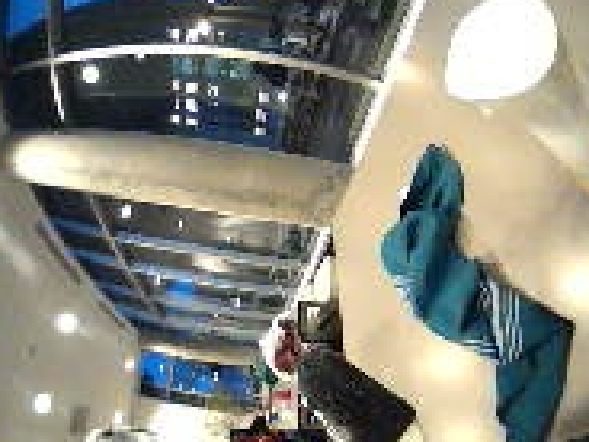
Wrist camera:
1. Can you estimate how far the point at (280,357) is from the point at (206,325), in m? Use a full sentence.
Measured point to point, the point at (206,325) and the point at (280,357) are 4.29 m apart.
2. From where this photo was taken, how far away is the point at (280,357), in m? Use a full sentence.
Seen from the camera, the point at (280,357) lies at a depth of 1.65 m.
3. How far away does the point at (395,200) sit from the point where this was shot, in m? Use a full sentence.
In this image, the depth of the point at (395,200) is roughly 0.64 m.
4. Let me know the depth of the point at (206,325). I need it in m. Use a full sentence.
The camera's distance to the point at (206,325) comes out to 5.22 m.
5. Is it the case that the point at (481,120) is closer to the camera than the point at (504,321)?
No
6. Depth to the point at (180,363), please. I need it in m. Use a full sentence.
Seen from the camera, the point at (180,363) lies at a depth of 5.63 m.
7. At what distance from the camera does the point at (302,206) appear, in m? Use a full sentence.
From where the picture was taken, the point at (302,206) is about 2.02 m away.
